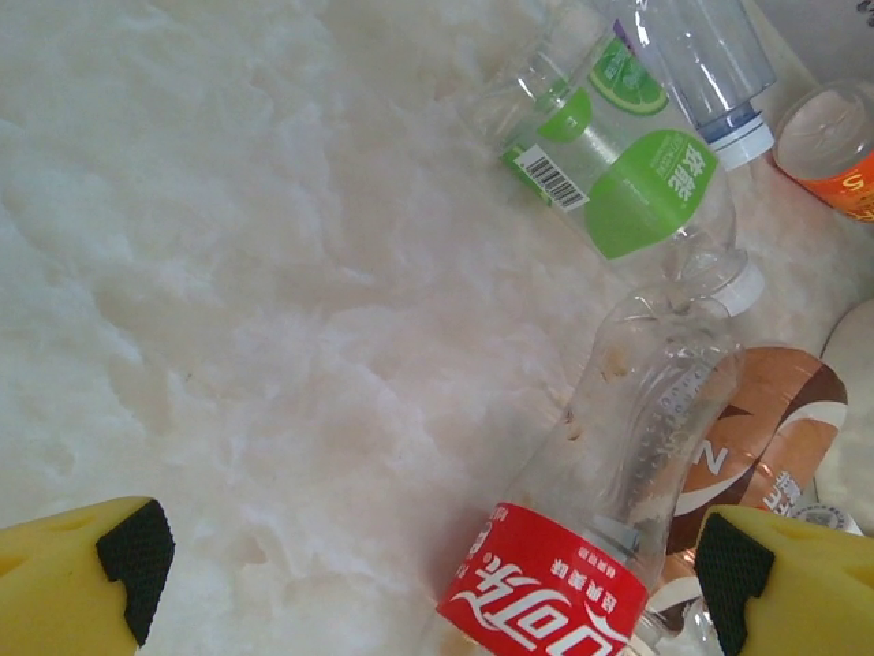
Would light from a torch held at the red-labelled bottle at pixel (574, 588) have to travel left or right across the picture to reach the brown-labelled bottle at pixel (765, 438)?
right
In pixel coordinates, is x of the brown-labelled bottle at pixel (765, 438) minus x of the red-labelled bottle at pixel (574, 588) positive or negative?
positive
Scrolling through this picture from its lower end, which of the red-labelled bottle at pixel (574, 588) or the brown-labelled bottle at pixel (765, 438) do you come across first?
the red-labelled bottle
